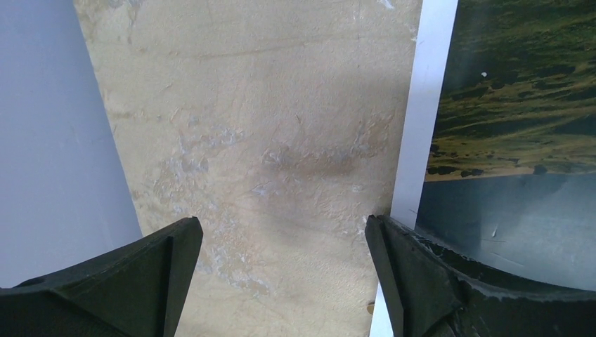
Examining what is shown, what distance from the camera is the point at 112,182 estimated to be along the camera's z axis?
9.87 inches

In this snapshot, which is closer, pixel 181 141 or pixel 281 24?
pixel 281 24

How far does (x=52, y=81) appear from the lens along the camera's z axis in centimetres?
22.6

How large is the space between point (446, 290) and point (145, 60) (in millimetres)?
206

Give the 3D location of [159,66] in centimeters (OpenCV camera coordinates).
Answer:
(-9.0, -6.6, 18.8)

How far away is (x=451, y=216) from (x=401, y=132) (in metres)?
0.044

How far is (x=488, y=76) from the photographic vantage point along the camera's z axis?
11.3 cm

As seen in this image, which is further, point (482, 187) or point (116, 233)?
point (116, 233)

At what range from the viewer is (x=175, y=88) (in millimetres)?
187

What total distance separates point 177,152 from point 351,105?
0.125 metres

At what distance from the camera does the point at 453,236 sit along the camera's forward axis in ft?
0.447

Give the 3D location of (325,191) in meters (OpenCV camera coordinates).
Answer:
(0.012, 0.011, 0.161)

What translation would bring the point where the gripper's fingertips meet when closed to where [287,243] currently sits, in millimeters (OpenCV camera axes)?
(-1, 19, 34)

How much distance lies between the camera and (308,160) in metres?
0.160

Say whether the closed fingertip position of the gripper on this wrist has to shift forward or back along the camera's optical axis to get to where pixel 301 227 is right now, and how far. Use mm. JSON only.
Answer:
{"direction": "forward", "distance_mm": 26}

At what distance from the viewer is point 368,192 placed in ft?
0.491

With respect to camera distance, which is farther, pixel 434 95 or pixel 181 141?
pixel 181 141

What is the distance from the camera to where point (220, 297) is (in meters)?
0.228

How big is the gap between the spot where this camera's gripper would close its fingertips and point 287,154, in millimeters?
38

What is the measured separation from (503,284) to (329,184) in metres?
0.100

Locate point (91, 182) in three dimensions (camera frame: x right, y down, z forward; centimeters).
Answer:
(-18.1, 0.9, 25.6)

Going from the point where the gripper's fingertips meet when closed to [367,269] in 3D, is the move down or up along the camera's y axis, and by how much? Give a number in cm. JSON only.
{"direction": "down", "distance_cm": 2.8}

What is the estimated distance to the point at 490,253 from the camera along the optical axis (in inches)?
5.19

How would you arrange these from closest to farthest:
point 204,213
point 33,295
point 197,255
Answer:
point 33,295
point 197,255
point 204,213

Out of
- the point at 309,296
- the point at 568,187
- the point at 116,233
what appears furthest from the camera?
the point at 116,233

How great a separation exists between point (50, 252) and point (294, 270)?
0.623ft

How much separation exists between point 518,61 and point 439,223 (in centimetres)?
7.2
